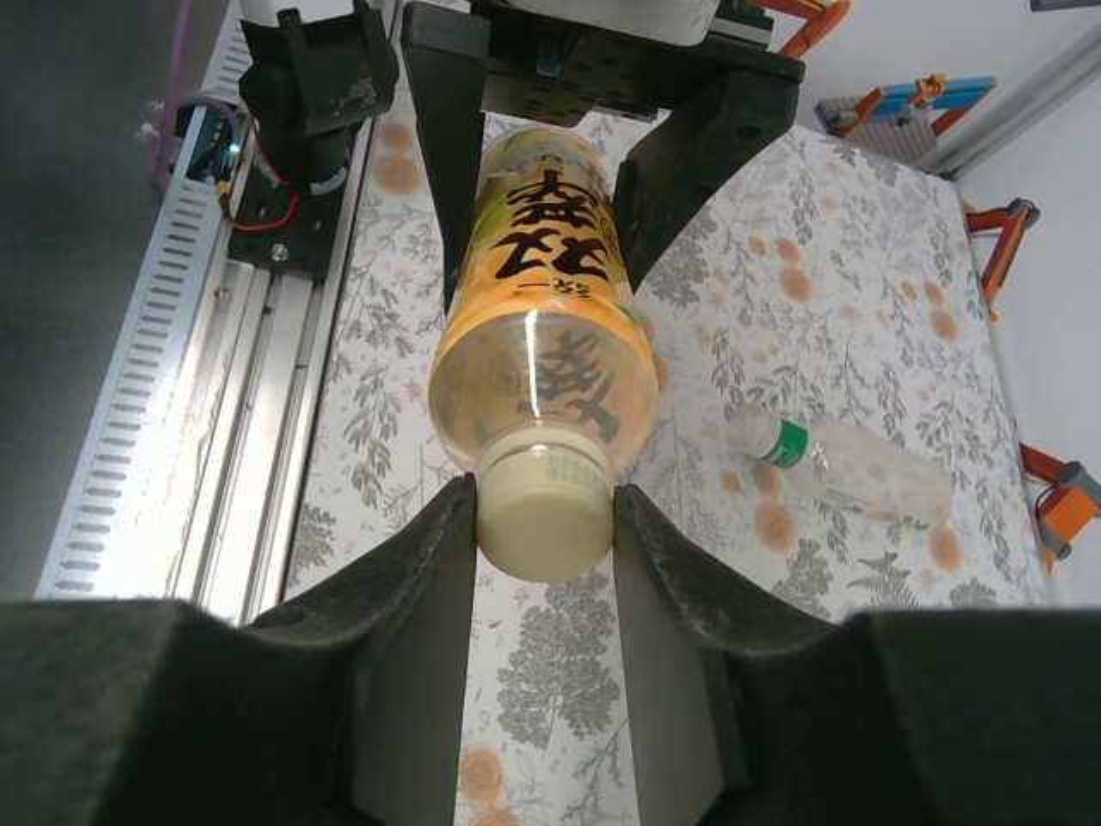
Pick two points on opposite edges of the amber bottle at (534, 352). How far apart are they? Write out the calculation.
Real size ≈ 5.6 cm
Opposite edges: (445, 330), (660, 383)
Size in the image = √((660 - 445)² + (383 - 330)²) = 221 px
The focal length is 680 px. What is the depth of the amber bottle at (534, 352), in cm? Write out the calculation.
Distance from the camera = focal length × real size / size in the image = 680 × 5.6 / 221 = 17.2 cm
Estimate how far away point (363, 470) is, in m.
0.471
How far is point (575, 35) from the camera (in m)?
0.184
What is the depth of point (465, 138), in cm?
19.9
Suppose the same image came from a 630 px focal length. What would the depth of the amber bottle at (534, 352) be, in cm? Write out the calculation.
Distance from the camera = focal length × real size / size in the image = 630 × 5.6 / 221 = 16.0 cm
